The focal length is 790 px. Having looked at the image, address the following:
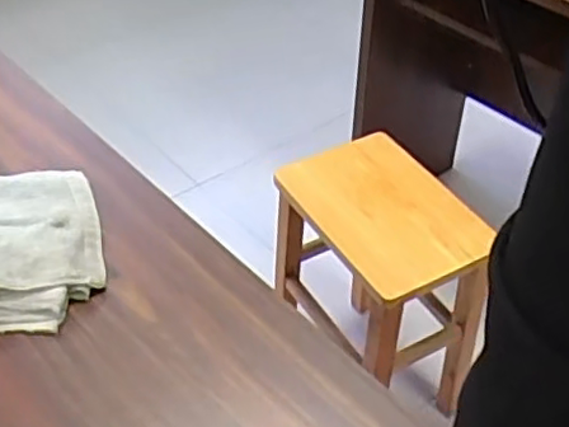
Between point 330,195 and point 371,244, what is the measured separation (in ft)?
0.388

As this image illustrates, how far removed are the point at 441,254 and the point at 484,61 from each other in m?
0.719

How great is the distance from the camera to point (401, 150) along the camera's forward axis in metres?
1.312

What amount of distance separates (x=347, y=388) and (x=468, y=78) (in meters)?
1.333

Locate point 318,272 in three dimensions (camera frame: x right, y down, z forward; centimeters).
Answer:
(6.7, 11.7, 156.8)

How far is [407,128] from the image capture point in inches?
72.69

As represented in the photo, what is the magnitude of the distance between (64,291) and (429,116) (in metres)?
1.316

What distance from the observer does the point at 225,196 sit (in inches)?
73.53

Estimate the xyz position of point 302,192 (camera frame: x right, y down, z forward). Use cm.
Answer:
(3.0, -3.4, 126.7)

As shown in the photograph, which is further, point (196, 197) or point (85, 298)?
point (196, 197)

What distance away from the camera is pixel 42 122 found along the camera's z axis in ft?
2.952

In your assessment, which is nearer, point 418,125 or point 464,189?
point 418,125

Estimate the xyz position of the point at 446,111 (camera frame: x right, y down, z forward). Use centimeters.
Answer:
(38.5, -24.3, 187.0)

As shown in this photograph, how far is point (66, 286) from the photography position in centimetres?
69.4

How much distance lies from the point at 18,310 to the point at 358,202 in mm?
681

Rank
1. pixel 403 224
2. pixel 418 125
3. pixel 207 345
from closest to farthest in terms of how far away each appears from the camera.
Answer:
pixel 207 345
pixel 403 224
pixel 418 125

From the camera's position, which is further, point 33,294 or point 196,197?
point 196,197

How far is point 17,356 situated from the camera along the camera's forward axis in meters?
0.663

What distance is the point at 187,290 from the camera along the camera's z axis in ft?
2.361

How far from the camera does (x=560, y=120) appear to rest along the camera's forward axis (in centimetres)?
30.5

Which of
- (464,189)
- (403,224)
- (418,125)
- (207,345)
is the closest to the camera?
(207,345)

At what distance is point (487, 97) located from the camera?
1818mm

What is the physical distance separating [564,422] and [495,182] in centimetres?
179.1
